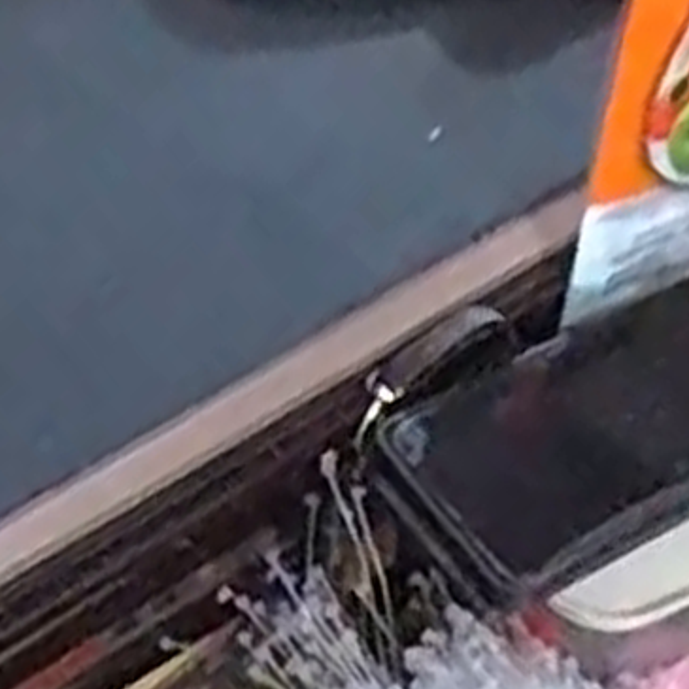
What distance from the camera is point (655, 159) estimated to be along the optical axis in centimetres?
51.2

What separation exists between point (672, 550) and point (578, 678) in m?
0.054

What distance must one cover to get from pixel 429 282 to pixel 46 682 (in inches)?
7.38

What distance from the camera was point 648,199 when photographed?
1.723 feet

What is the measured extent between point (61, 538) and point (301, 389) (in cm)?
9.5

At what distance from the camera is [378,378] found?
491 mm

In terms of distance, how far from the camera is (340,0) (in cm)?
62.3

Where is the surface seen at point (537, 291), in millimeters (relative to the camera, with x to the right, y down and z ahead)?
(69, -19, 536)

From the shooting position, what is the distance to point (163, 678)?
492mm

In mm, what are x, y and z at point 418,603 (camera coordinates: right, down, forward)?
(24, 87, 495)

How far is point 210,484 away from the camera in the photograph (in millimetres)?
465

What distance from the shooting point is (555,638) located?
497 millimetres

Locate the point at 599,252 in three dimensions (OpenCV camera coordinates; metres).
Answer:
(0.091, -0.033, 0.533)

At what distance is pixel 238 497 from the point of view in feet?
1.565

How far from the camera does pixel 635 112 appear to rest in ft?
1.610

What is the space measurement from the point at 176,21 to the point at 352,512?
23.8 centimetres

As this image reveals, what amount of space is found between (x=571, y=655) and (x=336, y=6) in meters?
0.289

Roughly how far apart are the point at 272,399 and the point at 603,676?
5.91 inches
